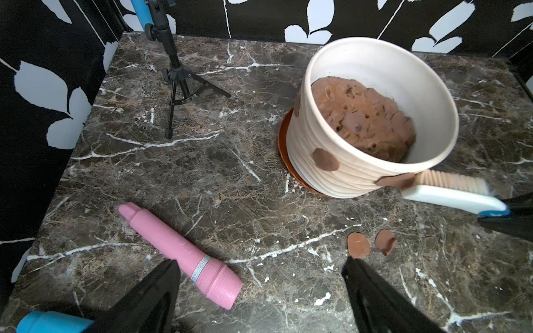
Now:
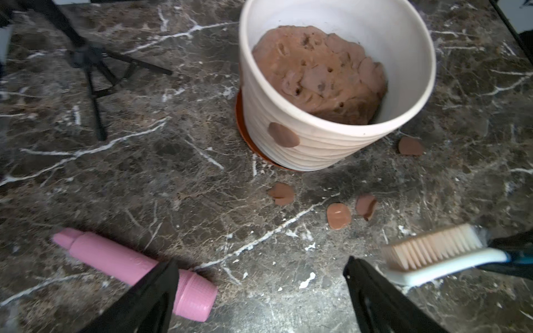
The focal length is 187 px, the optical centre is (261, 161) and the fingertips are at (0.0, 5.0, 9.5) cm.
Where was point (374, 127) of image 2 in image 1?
[404, 166]
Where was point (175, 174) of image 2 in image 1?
[220, 177]
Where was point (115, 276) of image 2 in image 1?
[159, 252]
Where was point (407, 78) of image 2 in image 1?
[433, 134]
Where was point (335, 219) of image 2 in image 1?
[354, 247]
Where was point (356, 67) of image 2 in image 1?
[389, 117]
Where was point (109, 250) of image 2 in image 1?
[159, 229]
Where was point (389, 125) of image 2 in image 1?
[417, 167]
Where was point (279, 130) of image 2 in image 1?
[323, 154]
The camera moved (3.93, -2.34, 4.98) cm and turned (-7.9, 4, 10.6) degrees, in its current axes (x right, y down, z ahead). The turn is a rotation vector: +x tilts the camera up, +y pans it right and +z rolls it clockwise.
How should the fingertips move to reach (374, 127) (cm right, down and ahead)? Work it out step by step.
In image 1: (404, 166)
Lens distortion: small, but non-square pixels can throw off triangulation
Depth ≈ 15.8 cm
Right of the camera ≈ 9.5 cm
Down from the camera ≈ -2.7 cm
Offset = (right, down, depth) - fingertips = (9.5, -2.7, 15.8) - (0.0, 5.0, 9.5) = (9.5, -7.7, 6.3) cm
Would the fingertips close on that exact spot? no
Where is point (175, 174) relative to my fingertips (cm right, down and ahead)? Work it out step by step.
In image 1: (220, 177)
Lens distortion: small
Without the rotation = (220, 177) rotated by (7.9, -4, -10.6) degrees = (208, 160)
Disparity in x = 208 - 175 = 33 px
Pixels from centre = 208 - 261 = -53 px
Depth = (focal length × move right - pixels from centre × move ahead) / disparity = (187 × 3.93 - (-53) × 4.98) / 33 = (734.91 - (-263.94)) / 33 = 998.85 / 33 = 30.3 cm
Right of the camera = (x - centre x) × depth / focal length = (175 - 261) × 30.3 / 187 = -13.9 cm
Down from the camera = (y - centre y) × depth / focal length = (174 - 161) × 30.3 / 187 = 2.1 cm
Offset = (right, down, depth) - fingertips = (-13.9, 2.1, 30.3) - (0.0, 5.0, 9.5) = (-13.9, -2.9, 20.8) cm
Would the fingertips close on that exact spot? no
